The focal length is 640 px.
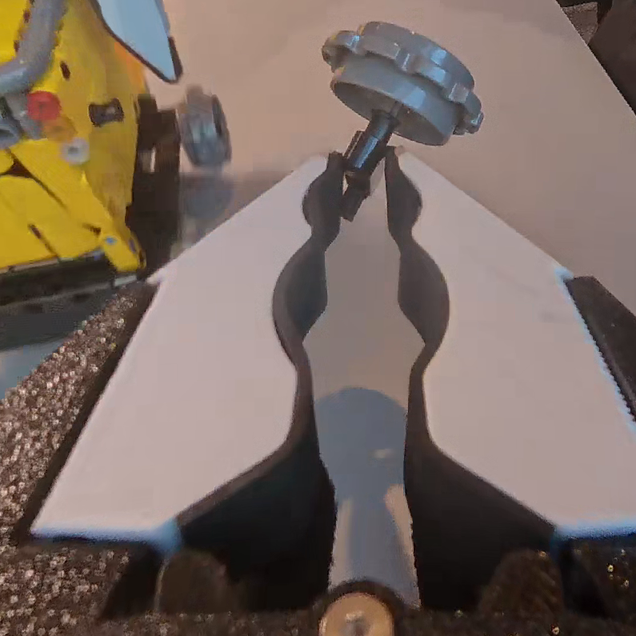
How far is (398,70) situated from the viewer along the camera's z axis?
0.127 metres

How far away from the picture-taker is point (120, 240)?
219mm

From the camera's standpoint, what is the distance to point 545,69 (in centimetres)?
32.0

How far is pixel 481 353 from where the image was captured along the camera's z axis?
0.084m

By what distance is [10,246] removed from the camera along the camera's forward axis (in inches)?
8.56

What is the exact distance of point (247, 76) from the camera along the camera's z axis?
0.339 m

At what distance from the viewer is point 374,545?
0.213 metres

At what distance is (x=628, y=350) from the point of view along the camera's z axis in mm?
83

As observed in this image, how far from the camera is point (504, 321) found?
8.8cm
